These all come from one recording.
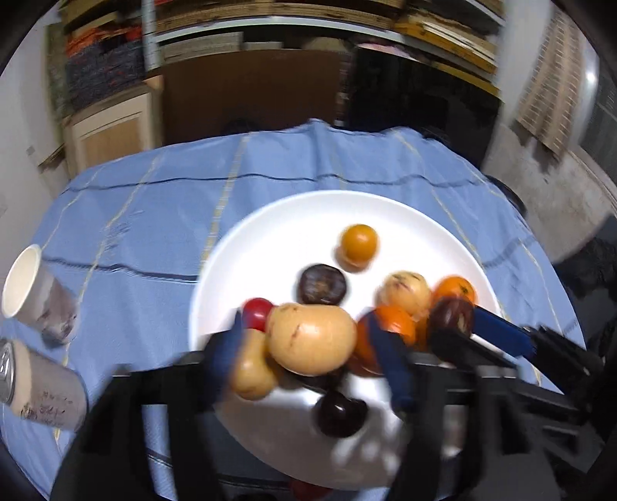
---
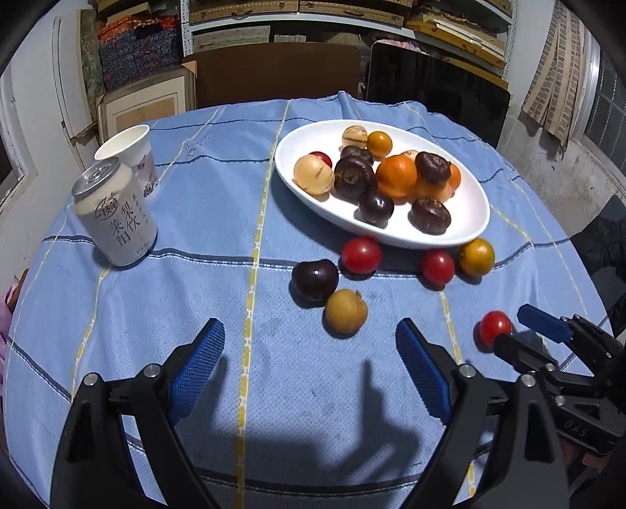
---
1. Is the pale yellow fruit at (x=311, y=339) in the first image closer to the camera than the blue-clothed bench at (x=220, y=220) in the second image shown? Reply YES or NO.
YES
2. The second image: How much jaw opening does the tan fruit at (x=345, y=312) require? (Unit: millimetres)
28 millimetres
